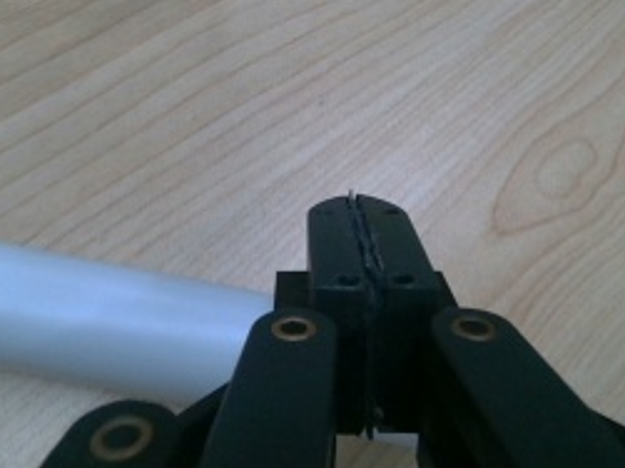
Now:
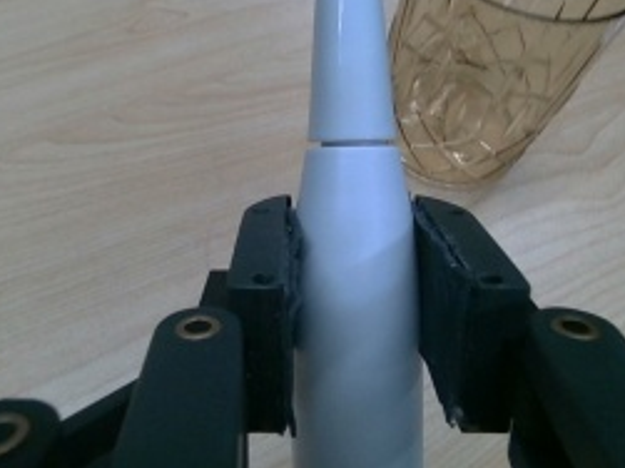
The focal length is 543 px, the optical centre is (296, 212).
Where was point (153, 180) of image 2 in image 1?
out of view
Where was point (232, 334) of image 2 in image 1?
on the gripper
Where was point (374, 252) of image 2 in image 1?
out of view
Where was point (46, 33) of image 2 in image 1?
out of view
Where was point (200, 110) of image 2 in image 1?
out of view
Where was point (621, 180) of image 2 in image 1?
out of view
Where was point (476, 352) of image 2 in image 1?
on the gripper
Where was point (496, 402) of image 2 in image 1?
on the gripper
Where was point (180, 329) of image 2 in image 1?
on the gripper
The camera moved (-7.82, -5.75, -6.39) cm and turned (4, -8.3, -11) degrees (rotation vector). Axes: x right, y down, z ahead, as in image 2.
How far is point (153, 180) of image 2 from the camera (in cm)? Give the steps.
Same point in image 1: out of view, so can't triangulate
Depth by eye ≈ 23.6 cm
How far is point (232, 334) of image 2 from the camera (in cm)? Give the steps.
Same point in image 1: it moves with the camera, so can't triangulate
Depth by eye ≈ 7.0 cm
